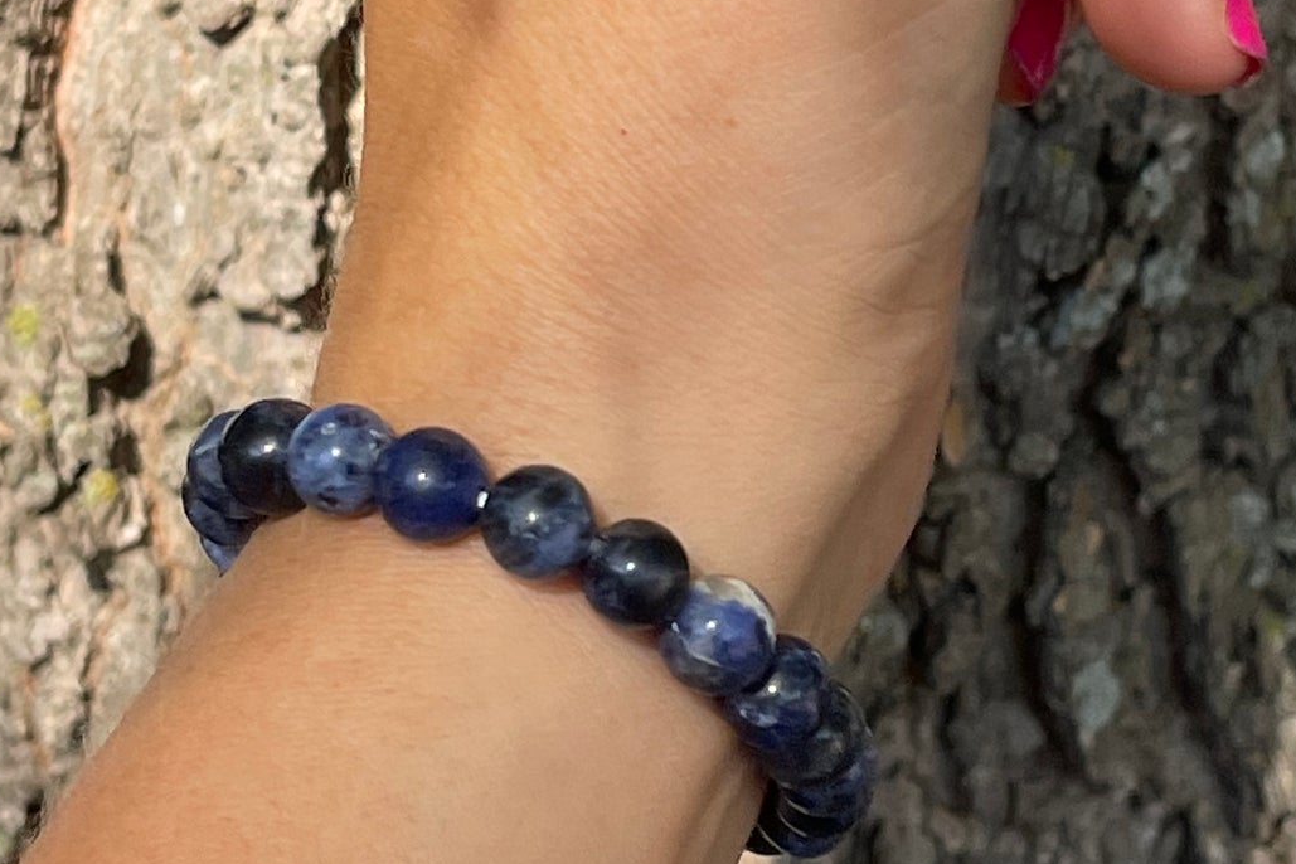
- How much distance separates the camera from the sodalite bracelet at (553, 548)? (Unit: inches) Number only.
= 9.6
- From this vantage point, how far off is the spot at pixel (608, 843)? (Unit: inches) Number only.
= 9.6
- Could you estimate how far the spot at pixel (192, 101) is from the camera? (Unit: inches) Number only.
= 13.3
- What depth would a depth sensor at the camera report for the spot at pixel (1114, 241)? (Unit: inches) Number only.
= 13.9
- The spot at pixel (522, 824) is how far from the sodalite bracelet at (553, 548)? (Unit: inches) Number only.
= 0.9
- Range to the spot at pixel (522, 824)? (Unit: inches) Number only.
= 9.4
